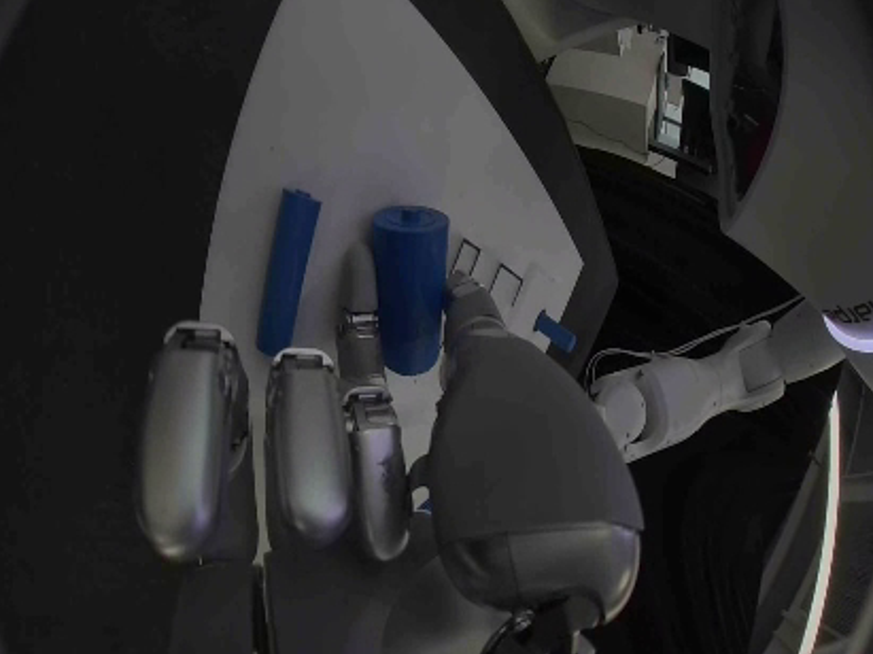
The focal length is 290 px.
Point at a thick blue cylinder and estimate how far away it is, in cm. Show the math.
Location: (408, 285)
Edges: (377, 290), (444, 290)
Size in pixels = 444 - 377 = 67 px
Physical size ~ 2.9 cm
Distance = focal length * physical size / size in pixels = 290 * 2.9 / 67 = 12.6 cm
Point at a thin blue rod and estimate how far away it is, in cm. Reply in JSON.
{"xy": [285, 264], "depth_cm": 9.3}
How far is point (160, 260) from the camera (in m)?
0.08
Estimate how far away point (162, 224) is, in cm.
7.4
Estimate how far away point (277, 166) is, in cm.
8.9
